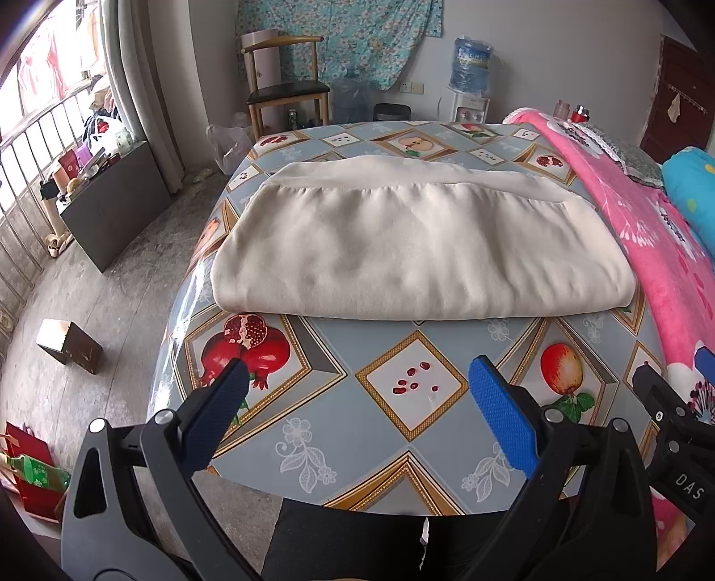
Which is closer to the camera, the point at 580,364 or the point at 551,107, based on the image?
the point at 580,364

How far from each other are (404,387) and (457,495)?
100 millimetres

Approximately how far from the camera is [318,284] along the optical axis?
237mm

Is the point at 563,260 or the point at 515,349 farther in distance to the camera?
the point at 563,260

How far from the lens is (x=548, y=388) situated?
191 mm

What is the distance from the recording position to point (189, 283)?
279mm

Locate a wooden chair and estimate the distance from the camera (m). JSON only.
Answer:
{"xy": [286, 90], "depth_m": 1.109}

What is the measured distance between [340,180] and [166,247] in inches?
42.21

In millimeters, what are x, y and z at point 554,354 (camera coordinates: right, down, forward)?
(190, 68, 212)

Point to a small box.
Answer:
(69, 347)

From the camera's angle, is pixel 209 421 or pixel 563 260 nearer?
pixel 209 421

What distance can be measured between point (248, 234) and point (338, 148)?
0.295 m

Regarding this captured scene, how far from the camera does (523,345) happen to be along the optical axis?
0.221 m

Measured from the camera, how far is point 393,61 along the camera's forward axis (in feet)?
4.593

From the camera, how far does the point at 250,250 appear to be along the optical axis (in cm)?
26.0

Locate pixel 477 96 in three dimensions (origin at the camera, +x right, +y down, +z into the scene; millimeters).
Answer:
(779, -1240, 1380)

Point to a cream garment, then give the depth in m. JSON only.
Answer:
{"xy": [416, 246], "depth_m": 0.260}

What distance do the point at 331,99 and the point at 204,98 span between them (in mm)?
828

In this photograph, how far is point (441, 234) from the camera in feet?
0.847

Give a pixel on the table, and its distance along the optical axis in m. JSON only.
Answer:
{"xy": [402, 429], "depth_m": 0.181}

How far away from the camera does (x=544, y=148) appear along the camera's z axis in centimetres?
47.1
